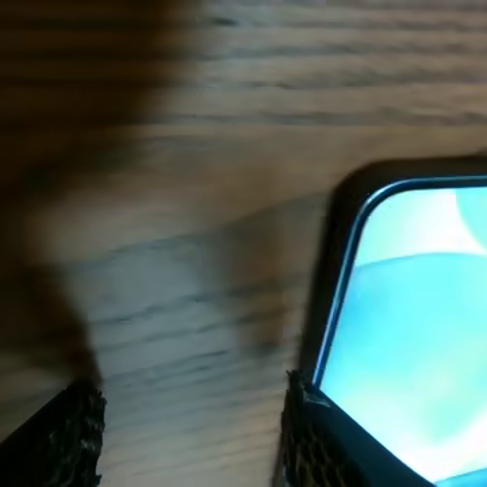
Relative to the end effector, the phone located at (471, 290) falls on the right.
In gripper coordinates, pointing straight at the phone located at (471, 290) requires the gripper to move up.
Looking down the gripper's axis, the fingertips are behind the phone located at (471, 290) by 1.2 cm.
